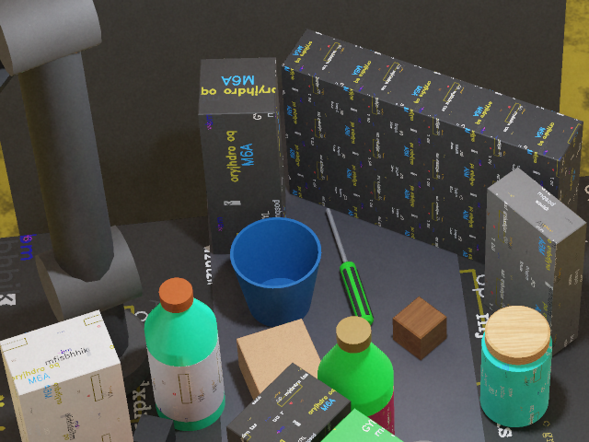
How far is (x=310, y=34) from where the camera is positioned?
2276 mm

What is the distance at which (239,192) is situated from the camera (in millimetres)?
2277

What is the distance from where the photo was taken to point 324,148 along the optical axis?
2314 millimetres

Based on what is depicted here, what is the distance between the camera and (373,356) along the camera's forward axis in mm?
2043

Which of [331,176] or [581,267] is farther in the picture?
[331,176]

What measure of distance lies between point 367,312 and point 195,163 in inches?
21.62

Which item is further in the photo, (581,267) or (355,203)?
(355,203)

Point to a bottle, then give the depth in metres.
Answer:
[184,358], 2.128 metres

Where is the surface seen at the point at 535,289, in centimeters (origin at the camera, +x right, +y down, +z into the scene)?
(22.3, 6.4, 219.6)

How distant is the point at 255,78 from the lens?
2217mm

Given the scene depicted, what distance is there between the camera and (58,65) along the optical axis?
1.925 metres

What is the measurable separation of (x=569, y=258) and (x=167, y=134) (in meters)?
0.709

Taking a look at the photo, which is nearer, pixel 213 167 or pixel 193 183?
pixel 213 167

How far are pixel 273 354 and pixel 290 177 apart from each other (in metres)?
0.236

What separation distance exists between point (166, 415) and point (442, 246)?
0.335 metres

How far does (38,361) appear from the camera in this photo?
81.50 inches

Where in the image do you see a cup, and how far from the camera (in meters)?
(276,268), 2.314 meters

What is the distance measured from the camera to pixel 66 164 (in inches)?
79.19

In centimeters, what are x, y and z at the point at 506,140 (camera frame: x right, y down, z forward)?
(19.5, -7.4, 217.8)
